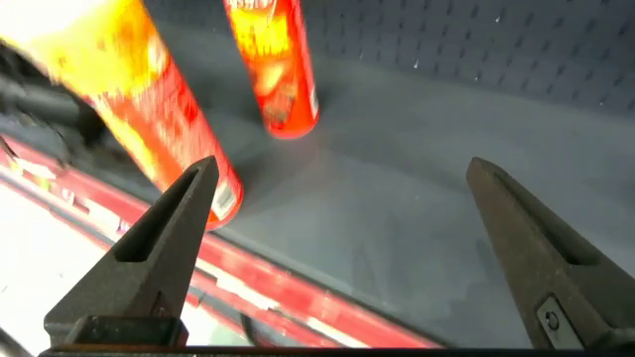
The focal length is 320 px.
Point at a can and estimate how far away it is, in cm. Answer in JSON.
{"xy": [265, 20], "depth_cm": 25.8}
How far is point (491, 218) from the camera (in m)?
0.107
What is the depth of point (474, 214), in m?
0.301
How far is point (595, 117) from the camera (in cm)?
37.0
